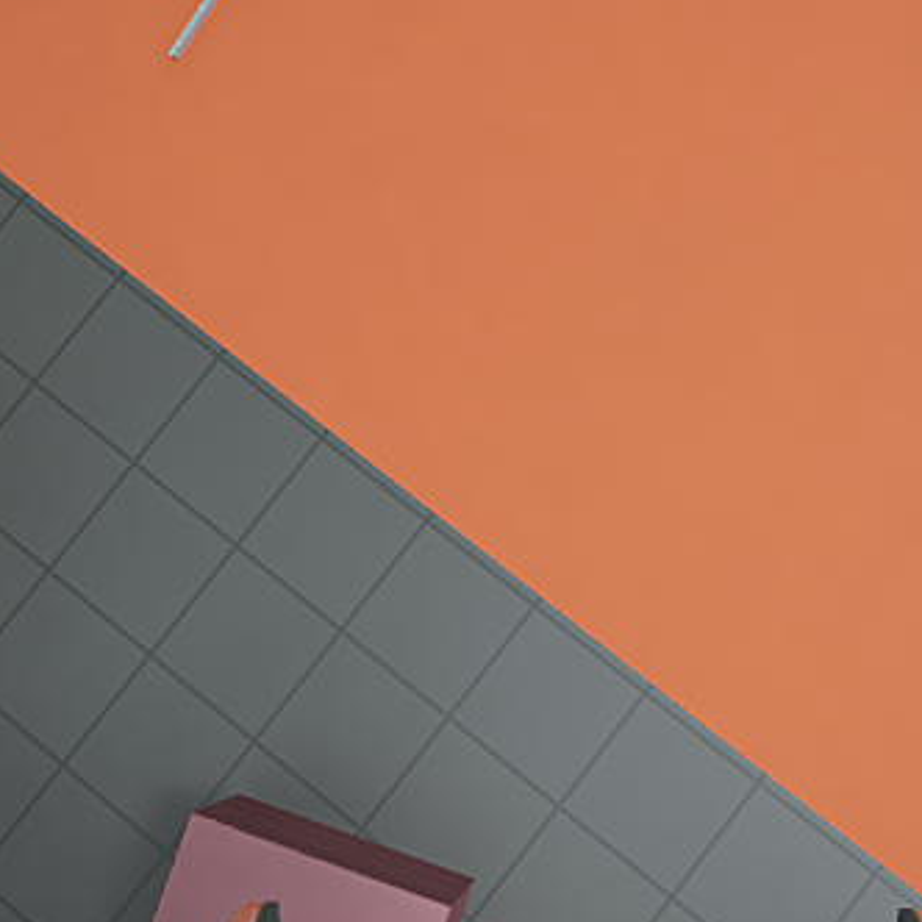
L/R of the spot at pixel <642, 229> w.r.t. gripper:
right
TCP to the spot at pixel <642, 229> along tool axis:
206 millimeters
